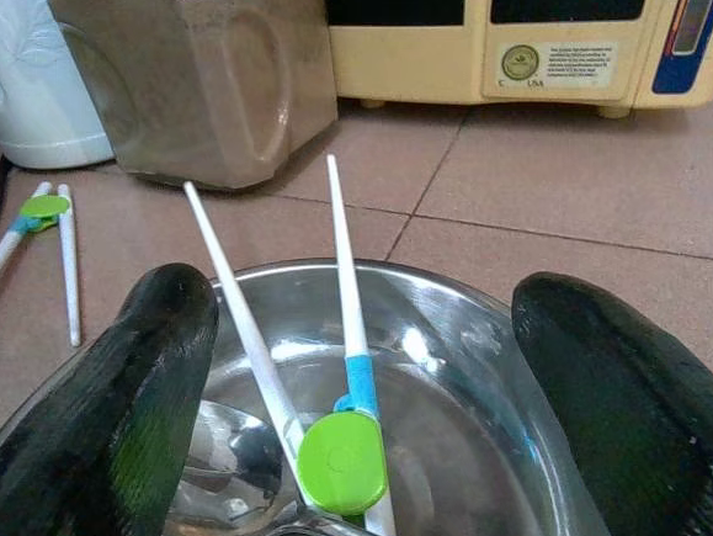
Tell me which of the steel bowl at column 490, row 354 and the surface at column 80, row 113 sits nearer to the lens.
Answer:
steel bowl at column 490, row 354
What's the depth of the surface at column 234, row 308 in this frame? Answer in inches. Just the number.
Answer:
6.5
Which one is more in the foreground, the surface at column 542, row 67 or the surface at column 345, row 511?
Answer:
surface at column 345, row 511
The surface at column 123, row 152 vs the surface at column 493, row 264: how much deeper into the scene is the first? Answer in inches. Just the number.
Answer:
2.5
What's the camera depth reading for the surface at column 294, row 202? Answer in inches. Just the number.
Answer:
10.4
